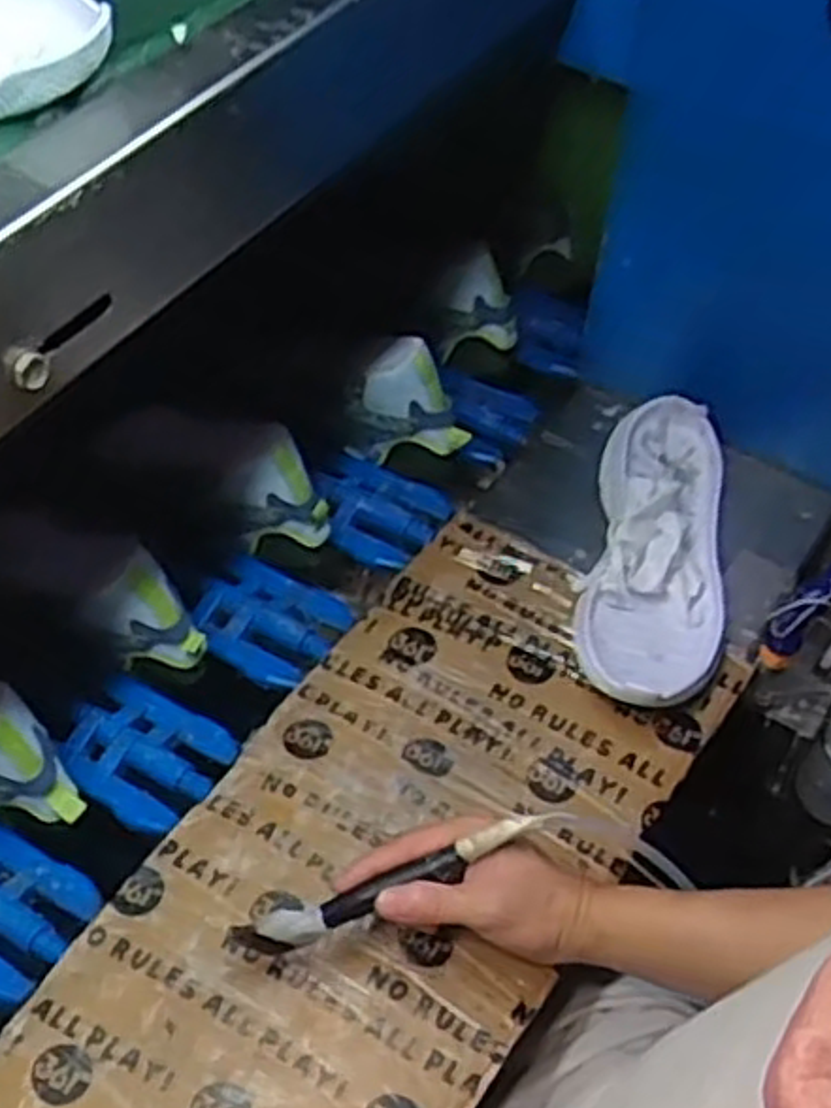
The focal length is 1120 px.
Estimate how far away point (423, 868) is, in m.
0.61
